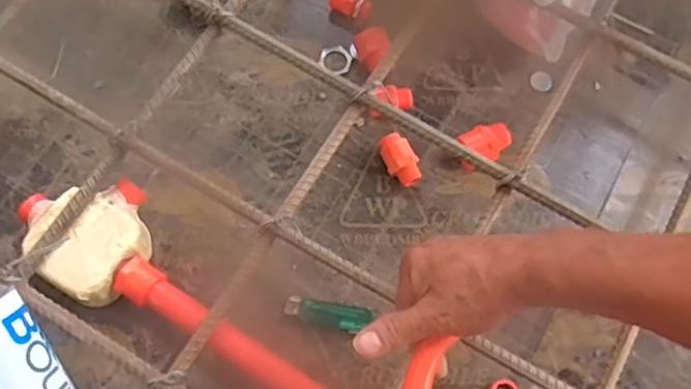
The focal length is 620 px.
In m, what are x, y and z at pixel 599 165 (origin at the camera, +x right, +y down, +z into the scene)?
(0.248, -0.029, 0.609)

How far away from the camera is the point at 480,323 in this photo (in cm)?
40.1

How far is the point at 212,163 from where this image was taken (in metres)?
0.598

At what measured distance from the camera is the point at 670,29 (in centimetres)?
66.0

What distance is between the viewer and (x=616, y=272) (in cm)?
34.2

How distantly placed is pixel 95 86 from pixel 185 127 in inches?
4.06

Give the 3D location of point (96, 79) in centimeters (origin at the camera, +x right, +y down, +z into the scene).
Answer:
(-24.7, -11.5, 62.0)

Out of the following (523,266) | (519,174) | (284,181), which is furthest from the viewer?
(284,181)

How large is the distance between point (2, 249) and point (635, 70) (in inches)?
25.18

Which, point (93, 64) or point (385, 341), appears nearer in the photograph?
point (385, 341)

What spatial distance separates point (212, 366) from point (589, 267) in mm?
335

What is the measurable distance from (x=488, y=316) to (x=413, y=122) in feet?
0.672

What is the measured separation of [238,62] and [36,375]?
33.9 centimetres

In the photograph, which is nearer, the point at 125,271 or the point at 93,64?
the point at 125,271

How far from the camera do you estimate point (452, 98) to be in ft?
2.061

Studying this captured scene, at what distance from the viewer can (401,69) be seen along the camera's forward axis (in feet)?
2.083

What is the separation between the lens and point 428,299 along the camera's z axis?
0.414 meters

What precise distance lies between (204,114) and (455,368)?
33.8 cm

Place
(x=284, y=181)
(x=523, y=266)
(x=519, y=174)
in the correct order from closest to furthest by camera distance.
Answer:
(x=523, y=266) → (x=519, y=174) → (x=284, y=181)

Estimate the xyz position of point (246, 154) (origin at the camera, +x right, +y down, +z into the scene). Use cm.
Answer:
(-9.6, -3.9, 60.5)

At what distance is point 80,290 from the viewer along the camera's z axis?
514 mm

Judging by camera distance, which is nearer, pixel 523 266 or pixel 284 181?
pixel 523 266

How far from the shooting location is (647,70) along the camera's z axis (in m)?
0.635
